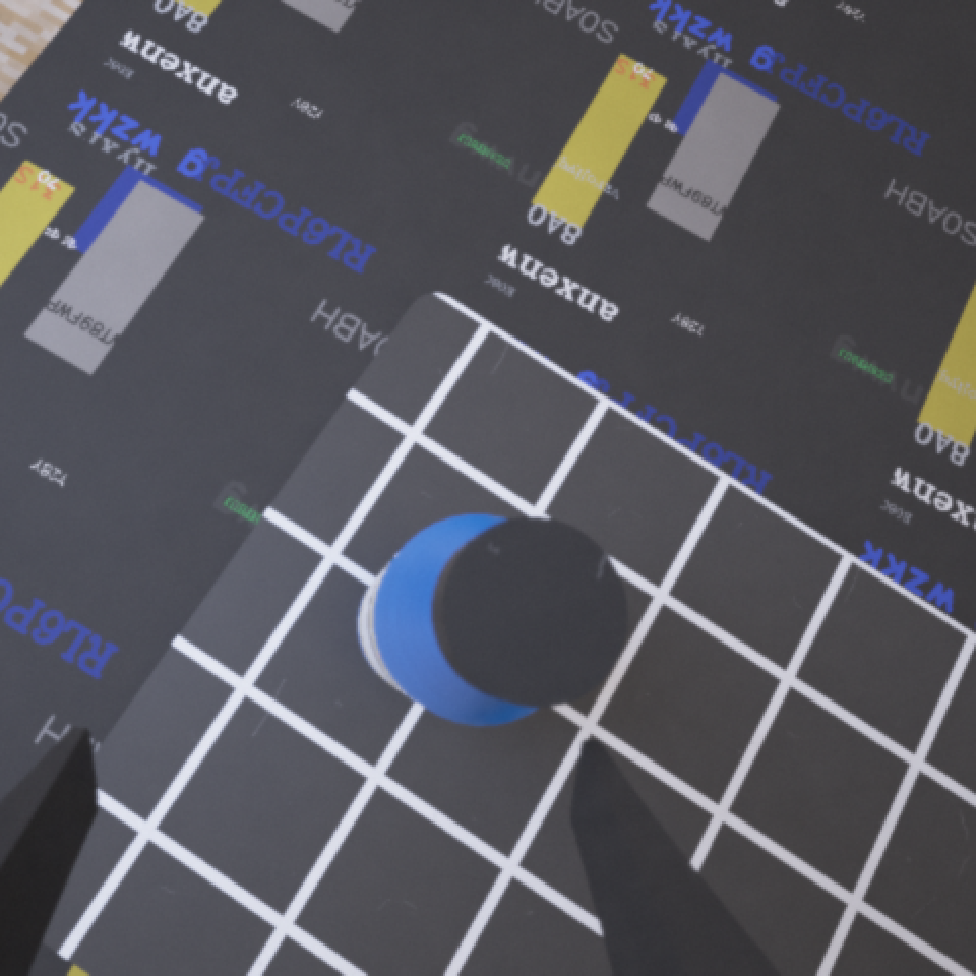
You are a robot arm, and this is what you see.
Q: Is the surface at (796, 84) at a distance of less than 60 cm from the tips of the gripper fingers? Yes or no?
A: yes
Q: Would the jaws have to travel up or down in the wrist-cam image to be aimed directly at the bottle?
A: Should be up.
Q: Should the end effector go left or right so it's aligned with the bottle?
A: Right.
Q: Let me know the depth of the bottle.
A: I'd estimate 11.7 cm.
